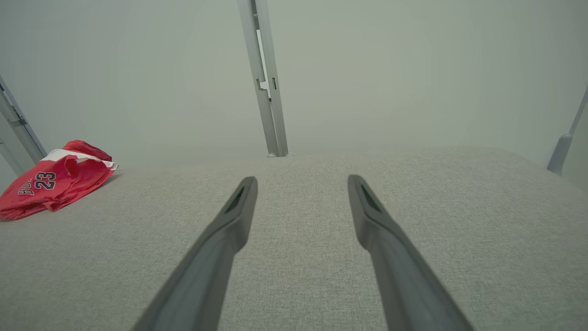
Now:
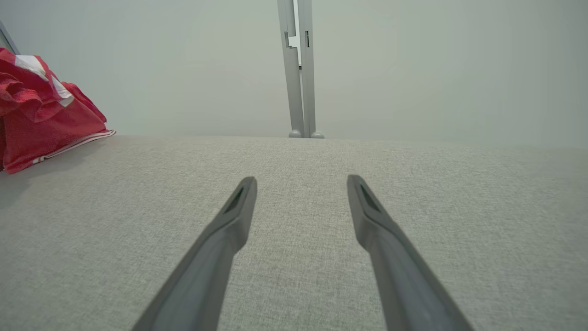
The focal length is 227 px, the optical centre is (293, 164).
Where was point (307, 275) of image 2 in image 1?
[280, 226]
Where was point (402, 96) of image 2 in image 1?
[351, 120]
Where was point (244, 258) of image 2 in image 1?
hidden
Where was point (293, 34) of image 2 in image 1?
[263, 80]
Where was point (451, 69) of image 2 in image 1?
[383, 97]
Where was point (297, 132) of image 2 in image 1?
[273, 155]
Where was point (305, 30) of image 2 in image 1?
[272, 77]
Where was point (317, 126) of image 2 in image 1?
[288, 148]
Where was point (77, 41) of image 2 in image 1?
[75, 92]
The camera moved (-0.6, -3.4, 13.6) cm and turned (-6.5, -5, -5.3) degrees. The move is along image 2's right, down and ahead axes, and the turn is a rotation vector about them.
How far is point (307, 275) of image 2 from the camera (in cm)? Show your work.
In image 1: (280, 226)
Lens distortion: small
Corrected for the turn = (280, 226) rotated by (6.5, 5, 5.3) degrees = (296, 198)
Disparity in y = 198 - 275 = -77 px
Pixels from centre = 198 - 164 = 34 px
Depth = (focal length * move down - pixels from centre * move ahead) / disparity = (227 * (-3.4) - 34 * 13.6) / (-77) = (-771.8 - 462.4) / (-77) = -1234.2 / (-77) = 16.0 cm
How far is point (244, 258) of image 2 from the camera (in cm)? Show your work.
In image 1: hidden, so can't triangulate
Estimated depth ≈ 17.7 cm
